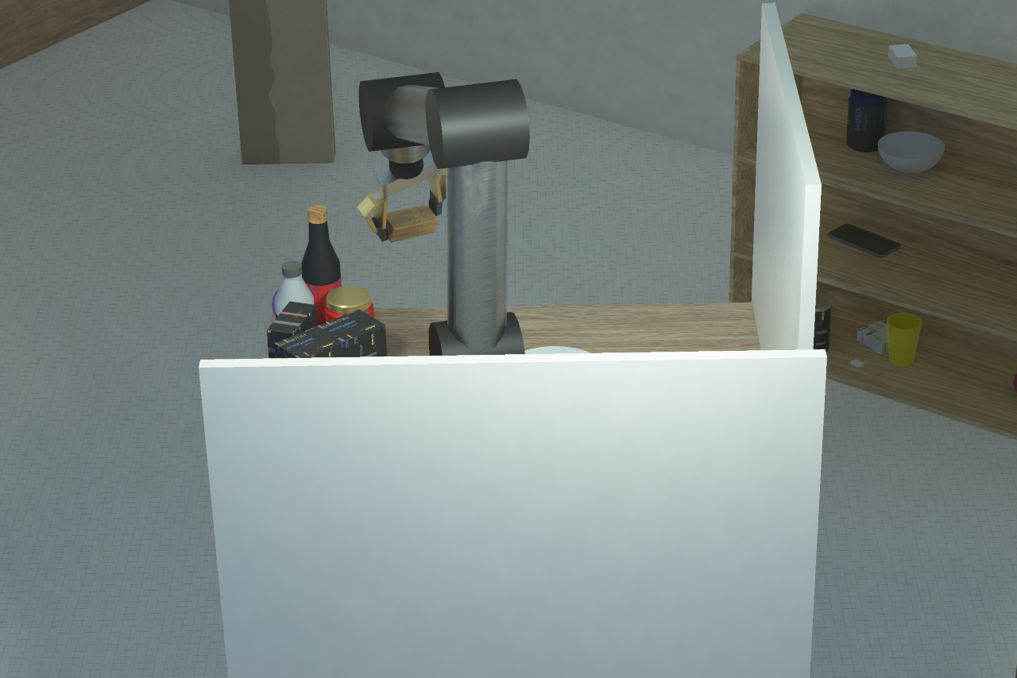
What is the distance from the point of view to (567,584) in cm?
327.2

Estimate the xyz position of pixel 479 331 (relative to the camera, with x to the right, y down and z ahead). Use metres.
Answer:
(-0.040, -0.010, 3.339)

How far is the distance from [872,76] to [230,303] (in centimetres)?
166.8

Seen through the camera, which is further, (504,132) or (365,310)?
(365,310)

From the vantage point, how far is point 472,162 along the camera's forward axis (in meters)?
3.174

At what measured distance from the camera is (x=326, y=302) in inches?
145.50

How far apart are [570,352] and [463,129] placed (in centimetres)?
69.4

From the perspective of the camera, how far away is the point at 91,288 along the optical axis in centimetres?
593.0

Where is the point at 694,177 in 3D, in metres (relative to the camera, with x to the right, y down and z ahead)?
(0.490, -0.426, 6.403)

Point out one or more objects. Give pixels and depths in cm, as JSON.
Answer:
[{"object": "block", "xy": [410, 223], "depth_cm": 379.4}]

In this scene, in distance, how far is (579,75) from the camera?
6715 millimetres

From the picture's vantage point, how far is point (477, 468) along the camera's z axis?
318.0cm

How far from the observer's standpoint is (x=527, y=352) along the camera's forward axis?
374.5 centimetres

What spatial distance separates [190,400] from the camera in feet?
17.917

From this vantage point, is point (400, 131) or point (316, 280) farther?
point (316, 280)

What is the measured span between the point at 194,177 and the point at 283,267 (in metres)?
2.886

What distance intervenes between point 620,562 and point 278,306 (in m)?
0.724

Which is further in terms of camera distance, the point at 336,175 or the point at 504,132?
the point at 336,175
